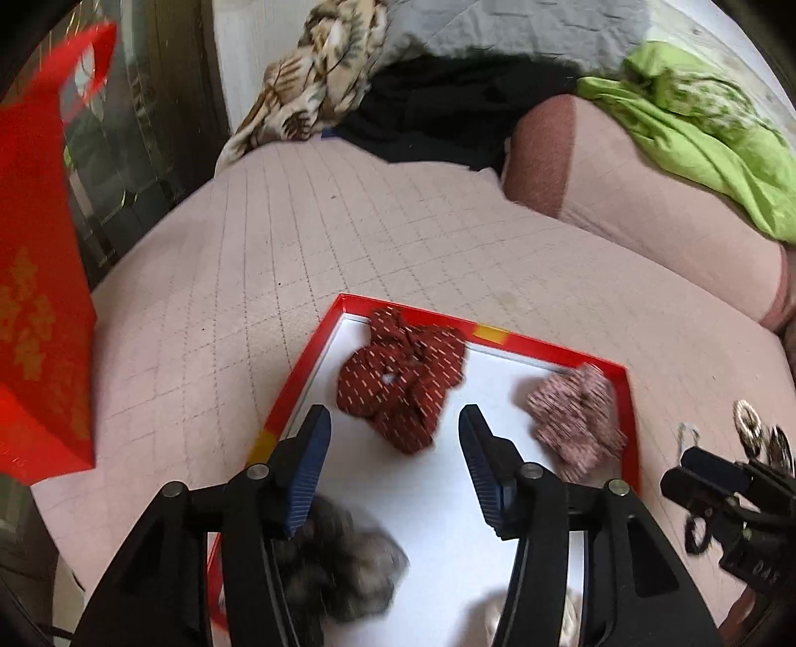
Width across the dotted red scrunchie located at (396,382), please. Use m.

0.066

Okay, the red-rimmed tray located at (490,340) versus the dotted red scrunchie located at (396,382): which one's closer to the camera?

dotted red scrunchie

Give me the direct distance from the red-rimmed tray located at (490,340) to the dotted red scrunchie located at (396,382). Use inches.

3.5

